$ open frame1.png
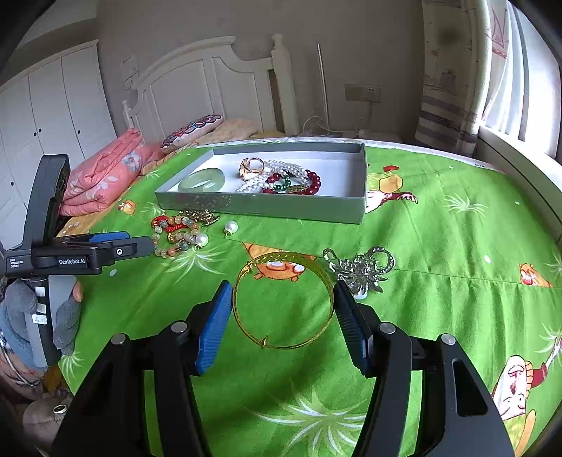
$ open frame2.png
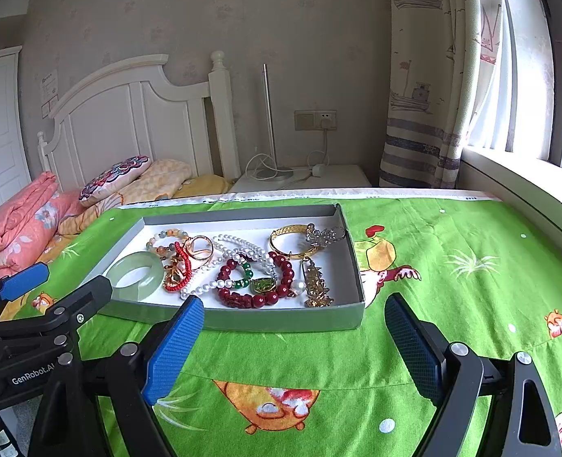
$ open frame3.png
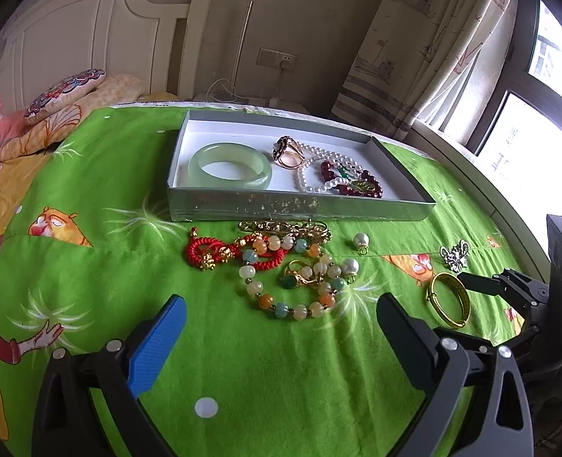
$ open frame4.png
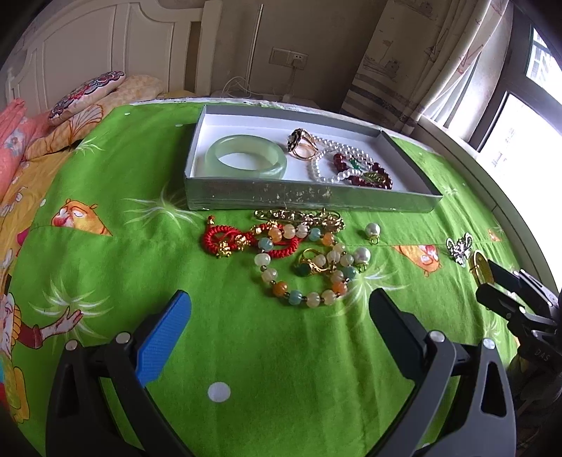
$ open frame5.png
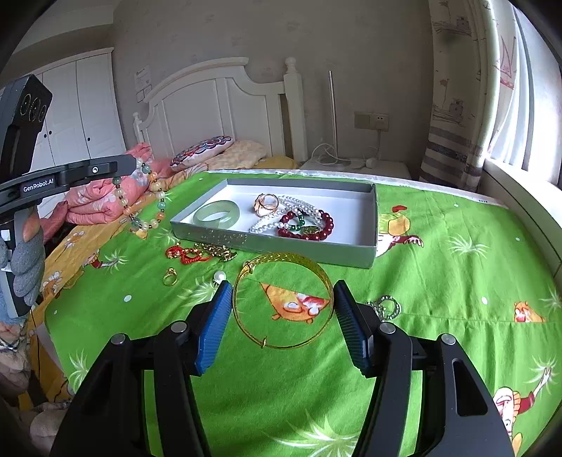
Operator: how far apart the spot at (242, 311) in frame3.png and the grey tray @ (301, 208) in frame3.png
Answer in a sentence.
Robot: I get 96 millimeters.
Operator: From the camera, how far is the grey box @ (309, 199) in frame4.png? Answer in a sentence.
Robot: Its depth is about 178 millimeters.
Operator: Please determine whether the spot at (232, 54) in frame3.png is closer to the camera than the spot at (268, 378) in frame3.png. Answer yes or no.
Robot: no
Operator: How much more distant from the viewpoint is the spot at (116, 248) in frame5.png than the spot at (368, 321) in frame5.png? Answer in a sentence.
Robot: The spot at (116, 248) in frame5.png is farther by 233 millimeters.
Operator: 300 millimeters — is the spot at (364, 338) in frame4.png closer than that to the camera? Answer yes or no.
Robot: yes
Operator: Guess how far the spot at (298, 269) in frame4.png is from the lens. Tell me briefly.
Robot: Maybe 145 millimeters.
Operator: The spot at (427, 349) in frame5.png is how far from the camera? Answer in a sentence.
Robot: Its depth is about 61 millimeters.
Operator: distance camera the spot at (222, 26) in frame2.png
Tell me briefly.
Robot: Somewhere near 802 millimeters.
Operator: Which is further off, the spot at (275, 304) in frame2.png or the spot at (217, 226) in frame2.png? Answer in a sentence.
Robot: It's the spot at (217, 226) in frame2.png.
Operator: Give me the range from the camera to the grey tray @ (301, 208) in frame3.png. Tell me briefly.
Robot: 189 millimeters or so.
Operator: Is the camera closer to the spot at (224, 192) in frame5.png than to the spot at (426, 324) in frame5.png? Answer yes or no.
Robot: no
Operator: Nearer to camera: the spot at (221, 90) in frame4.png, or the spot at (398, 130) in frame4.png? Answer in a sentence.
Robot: The spot at (398, 130) in frame4.png is nearer.
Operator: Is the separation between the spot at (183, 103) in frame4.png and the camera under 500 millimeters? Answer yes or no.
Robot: yes
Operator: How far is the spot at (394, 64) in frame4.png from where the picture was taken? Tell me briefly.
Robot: Estimated at 557 millimeters.
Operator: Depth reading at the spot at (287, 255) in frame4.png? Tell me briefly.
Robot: Depth: 148 millimeters.
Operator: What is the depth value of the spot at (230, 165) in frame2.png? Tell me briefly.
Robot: Looks like 1075 millimeters.
